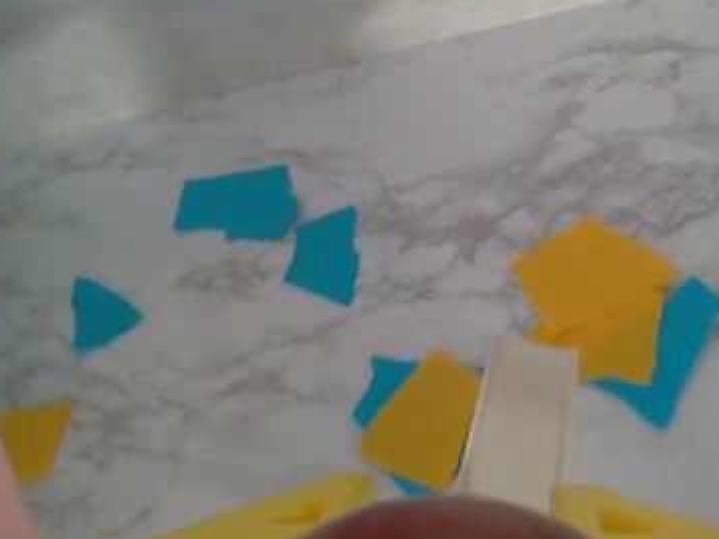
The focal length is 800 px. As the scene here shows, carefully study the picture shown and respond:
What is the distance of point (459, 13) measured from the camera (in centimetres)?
51.8

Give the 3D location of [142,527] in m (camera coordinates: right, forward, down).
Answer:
(-0.104, 0.409, 0.125)

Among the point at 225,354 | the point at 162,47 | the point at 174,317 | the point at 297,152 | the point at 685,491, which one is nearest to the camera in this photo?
the point at 685,491

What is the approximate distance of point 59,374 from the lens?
492 millimetres

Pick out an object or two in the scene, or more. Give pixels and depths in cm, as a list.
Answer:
- orange scrap (423,418): 38.0 cm

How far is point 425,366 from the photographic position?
396 millimetres

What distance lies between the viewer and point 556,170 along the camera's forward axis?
1.429 ft

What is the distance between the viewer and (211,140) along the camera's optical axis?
1.864 ft

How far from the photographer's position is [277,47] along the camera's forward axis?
55.5cm

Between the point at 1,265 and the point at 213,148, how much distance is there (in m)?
0.16

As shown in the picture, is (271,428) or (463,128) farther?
(463,128)

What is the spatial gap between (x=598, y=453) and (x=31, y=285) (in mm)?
384

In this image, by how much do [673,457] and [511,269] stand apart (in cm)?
12.6

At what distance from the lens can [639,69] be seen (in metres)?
0.46

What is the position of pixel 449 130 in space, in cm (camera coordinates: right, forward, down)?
(5.6, 48.6, -8.6)

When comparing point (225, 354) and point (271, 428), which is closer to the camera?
point (271, 428)

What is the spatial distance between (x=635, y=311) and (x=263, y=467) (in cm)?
19.5

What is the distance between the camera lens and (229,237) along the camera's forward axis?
504 mm
